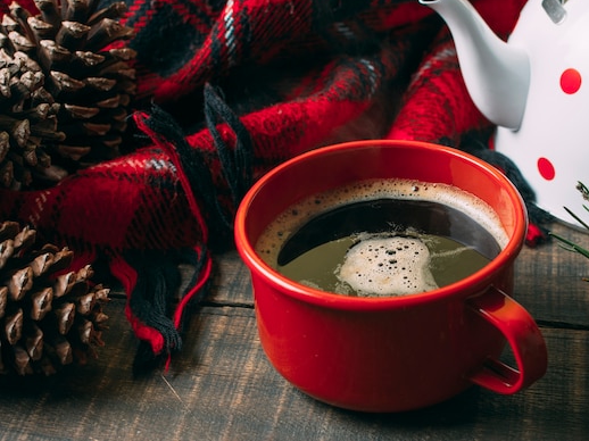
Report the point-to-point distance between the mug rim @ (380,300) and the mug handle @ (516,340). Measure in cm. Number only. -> 4.3
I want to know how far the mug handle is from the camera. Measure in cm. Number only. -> 39.0
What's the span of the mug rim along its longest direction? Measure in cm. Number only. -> 8.8
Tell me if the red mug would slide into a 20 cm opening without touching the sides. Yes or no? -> Yes.
